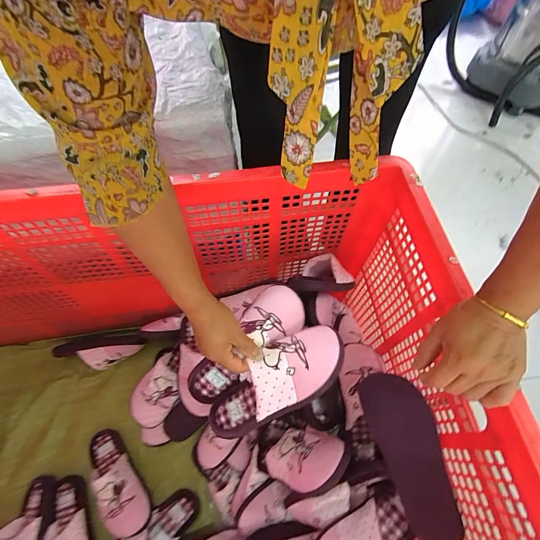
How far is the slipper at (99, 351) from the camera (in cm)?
81.4
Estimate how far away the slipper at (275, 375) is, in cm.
46.3
